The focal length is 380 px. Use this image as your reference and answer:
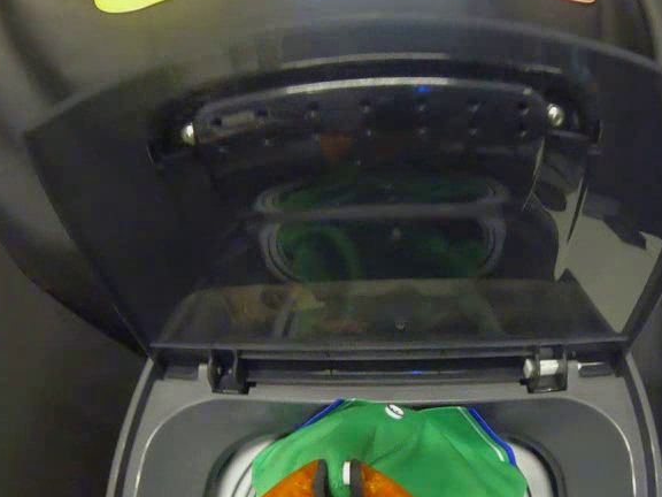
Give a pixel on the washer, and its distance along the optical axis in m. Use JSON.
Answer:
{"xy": [154, 465], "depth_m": 0.214}

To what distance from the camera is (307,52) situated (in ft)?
0.43

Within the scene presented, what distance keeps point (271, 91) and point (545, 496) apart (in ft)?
1.06

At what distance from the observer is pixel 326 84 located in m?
0.14

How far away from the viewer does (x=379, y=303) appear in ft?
0.69

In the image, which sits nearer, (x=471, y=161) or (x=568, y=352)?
(x=471, y=161)

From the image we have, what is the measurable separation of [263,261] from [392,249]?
0.227 feet

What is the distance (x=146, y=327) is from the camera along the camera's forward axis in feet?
0.83

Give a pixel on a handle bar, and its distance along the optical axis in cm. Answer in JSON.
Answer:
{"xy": [368, 113], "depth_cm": 14.2}

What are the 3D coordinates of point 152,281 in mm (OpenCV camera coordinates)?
(-115, 20, 224)

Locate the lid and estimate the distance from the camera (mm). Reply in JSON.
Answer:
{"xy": [385, 201], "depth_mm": 169}

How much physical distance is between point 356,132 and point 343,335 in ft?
0.47

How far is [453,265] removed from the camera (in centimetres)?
18.6

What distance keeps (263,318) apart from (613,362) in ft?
0.80

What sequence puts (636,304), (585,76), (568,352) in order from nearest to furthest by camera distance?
1. (585,76)
2. (636,304)
3. (568,352)

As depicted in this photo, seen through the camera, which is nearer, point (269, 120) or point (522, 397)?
point (269, 120)

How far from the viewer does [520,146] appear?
140 millimetres

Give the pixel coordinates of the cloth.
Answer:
(448,465)

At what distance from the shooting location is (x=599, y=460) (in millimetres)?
152

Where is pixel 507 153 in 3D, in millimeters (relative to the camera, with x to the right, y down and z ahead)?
(72, -49, 143)

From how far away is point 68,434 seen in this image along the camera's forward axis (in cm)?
46.6
